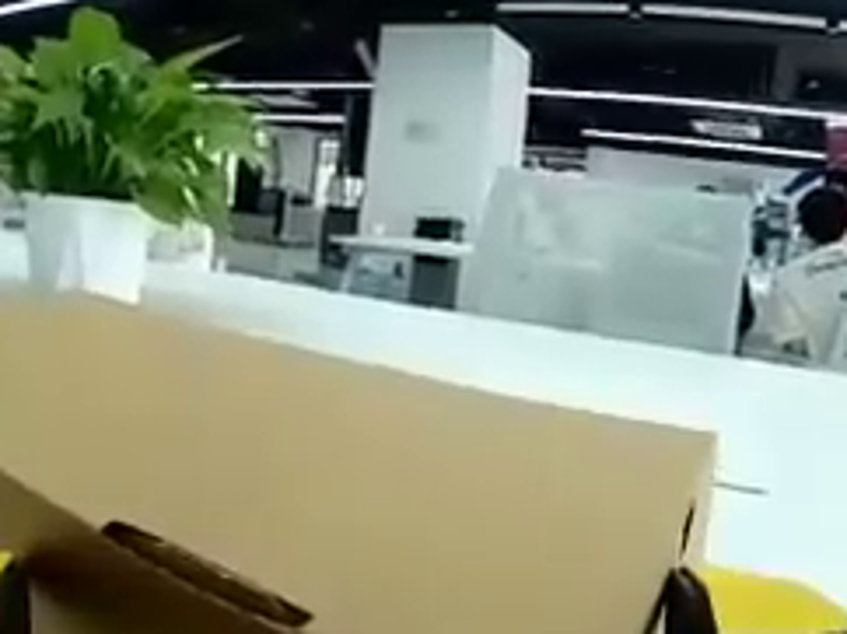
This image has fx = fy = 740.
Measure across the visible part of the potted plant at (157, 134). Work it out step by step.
Physical size ≈ 28.0 cm
Endpoints: (10, 186), (242, 105)
Apparent size = sqrt((242 - 10)^2 + (186 - 105)^2) = 246 px
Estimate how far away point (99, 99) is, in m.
0.753
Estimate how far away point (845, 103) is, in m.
4.638
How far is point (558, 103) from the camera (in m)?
5.612
